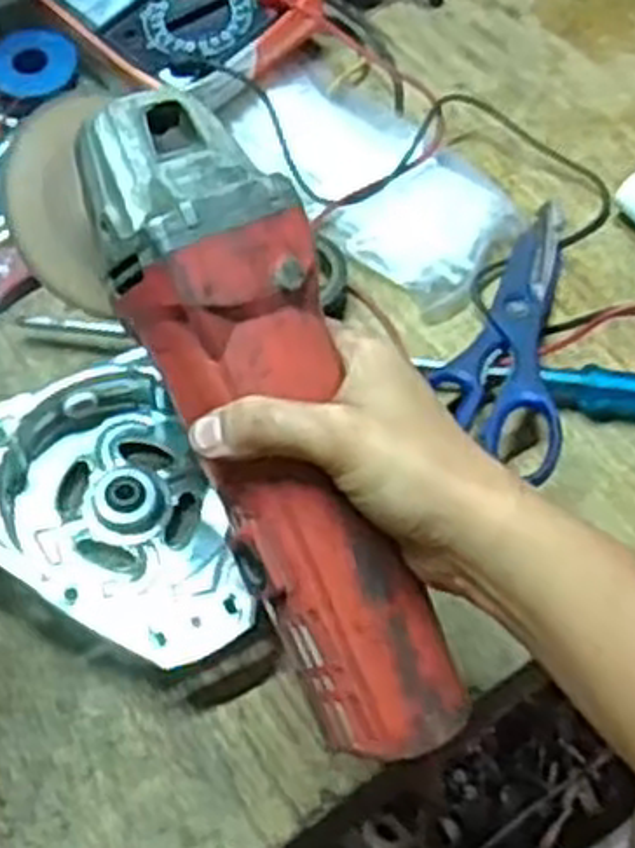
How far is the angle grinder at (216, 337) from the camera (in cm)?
44.9
